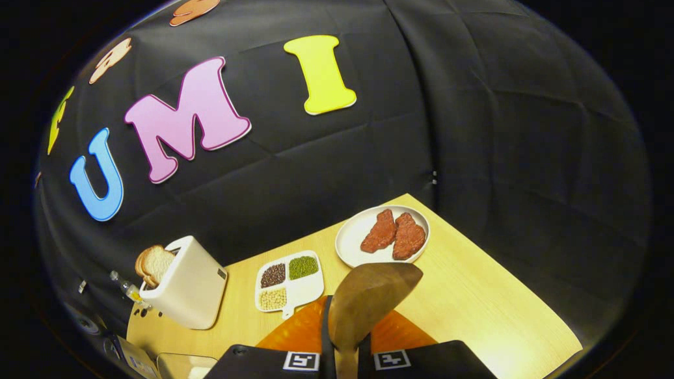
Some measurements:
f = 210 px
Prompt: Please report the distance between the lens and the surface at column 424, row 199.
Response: About 81.2 centimeters.

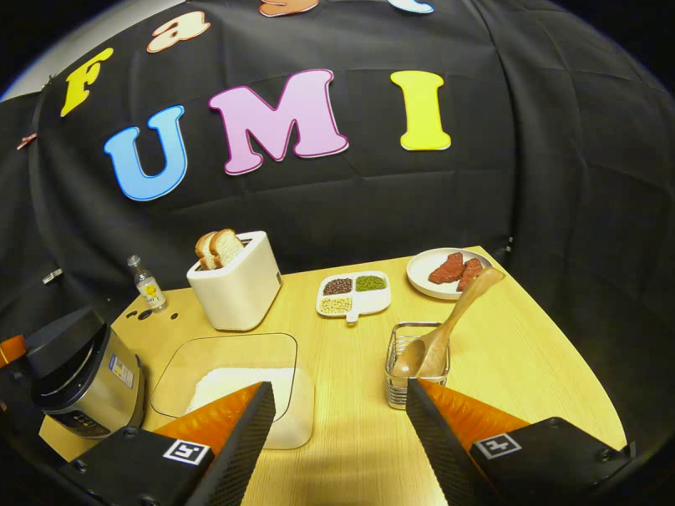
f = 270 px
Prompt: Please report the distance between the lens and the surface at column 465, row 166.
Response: About 75.5 centimeters.

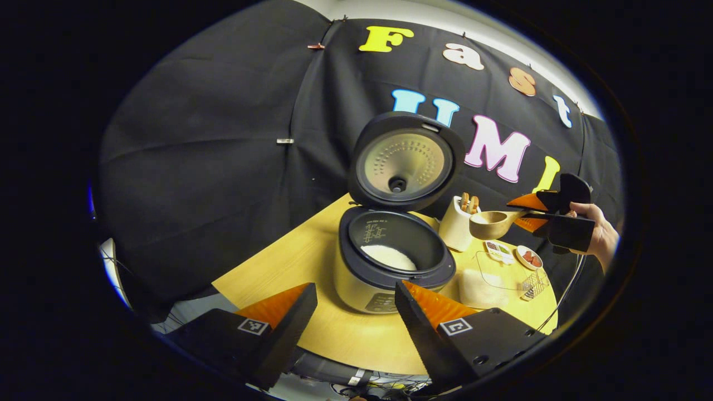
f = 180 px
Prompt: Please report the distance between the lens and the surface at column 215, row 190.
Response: About 57.7 centimeters.

